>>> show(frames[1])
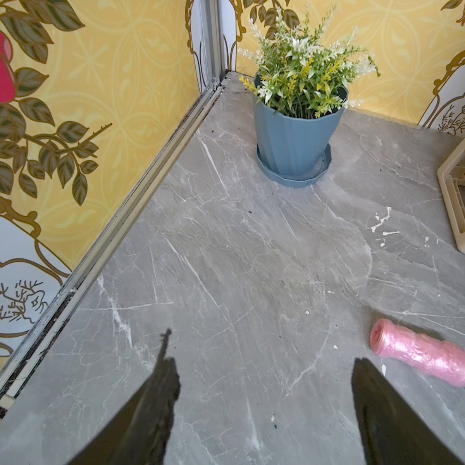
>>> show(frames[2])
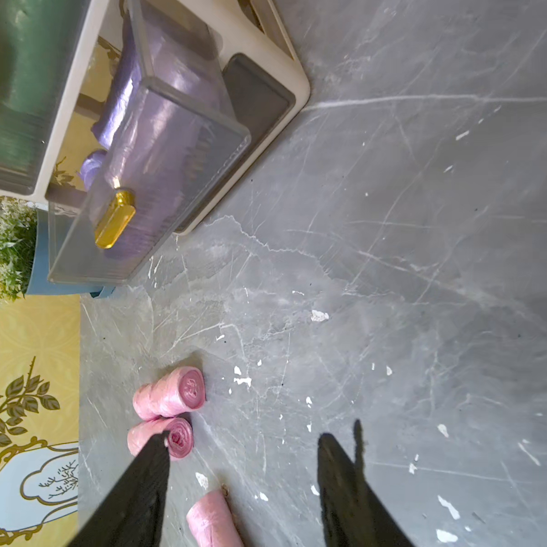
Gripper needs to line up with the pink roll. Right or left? Left
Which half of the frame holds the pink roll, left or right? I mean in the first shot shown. Right
